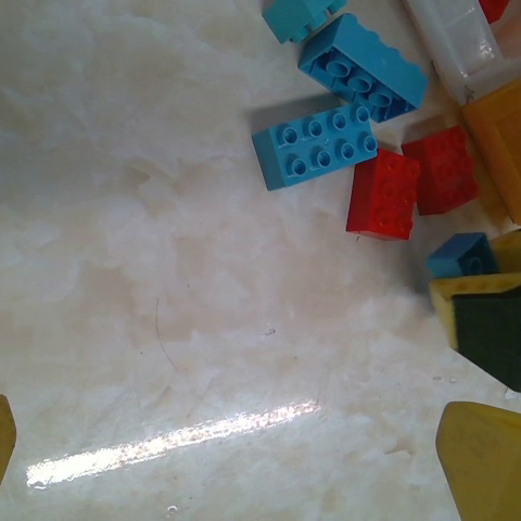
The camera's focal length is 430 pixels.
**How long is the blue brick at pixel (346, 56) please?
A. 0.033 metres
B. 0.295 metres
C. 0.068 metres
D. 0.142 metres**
C

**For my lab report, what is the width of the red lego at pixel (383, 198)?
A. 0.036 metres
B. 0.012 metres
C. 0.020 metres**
A

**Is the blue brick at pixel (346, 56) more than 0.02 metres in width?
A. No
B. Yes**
B

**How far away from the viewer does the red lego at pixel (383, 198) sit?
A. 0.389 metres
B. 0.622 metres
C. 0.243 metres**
C

